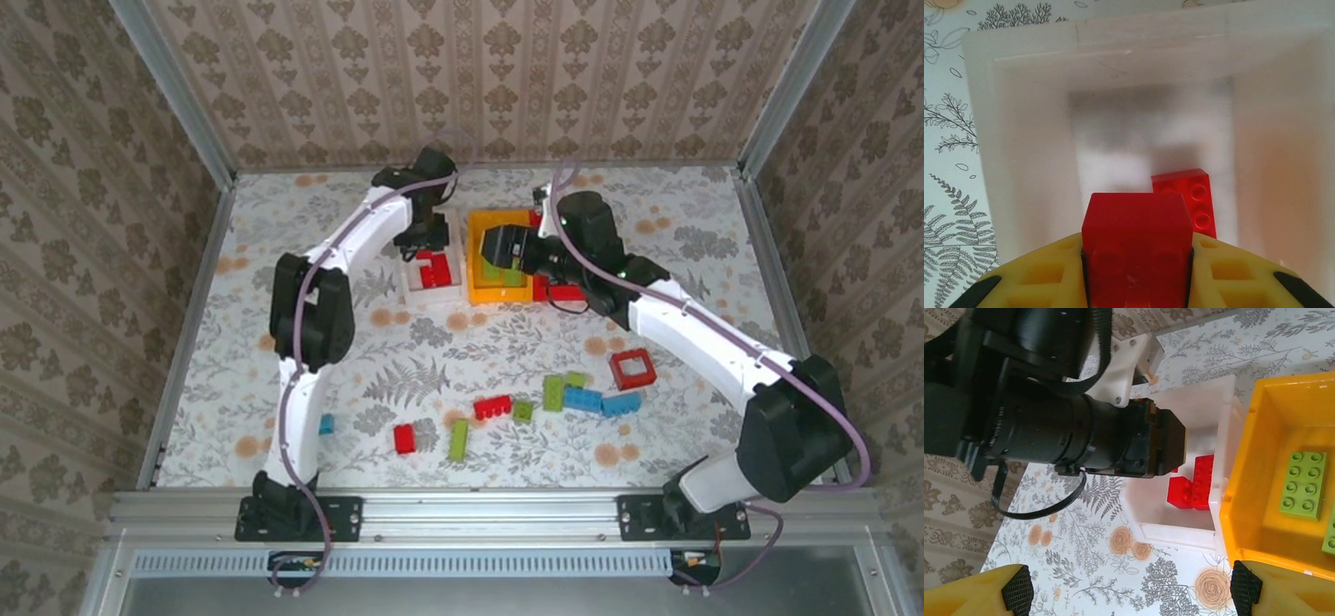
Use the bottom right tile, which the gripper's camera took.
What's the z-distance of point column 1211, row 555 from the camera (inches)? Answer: 12.4 inches or so.
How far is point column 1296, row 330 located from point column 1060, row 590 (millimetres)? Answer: 493 millimetres or so.
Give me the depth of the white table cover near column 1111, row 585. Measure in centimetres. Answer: Approximately 38.4 centimetres.
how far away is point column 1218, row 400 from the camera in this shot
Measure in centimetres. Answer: 33.0 centimetres.
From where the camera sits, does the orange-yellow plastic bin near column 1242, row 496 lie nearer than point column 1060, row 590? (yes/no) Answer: yes
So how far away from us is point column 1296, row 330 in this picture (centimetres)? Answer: 36.7 centimetres, roughly.
